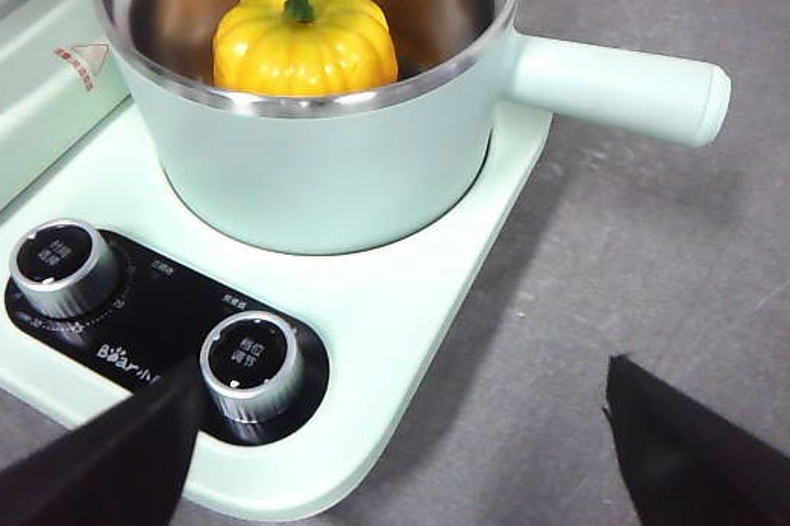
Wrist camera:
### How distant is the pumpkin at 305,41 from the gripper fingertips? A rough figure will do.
~20cm.

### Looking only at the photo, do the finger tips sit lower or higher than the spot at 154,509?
Higher.

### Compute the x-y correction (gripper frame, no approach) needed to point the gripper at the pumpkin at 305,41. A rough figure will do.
Left by 4cm, up by 4cm.

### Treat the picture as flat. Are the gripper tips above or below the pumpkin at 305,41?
Below.

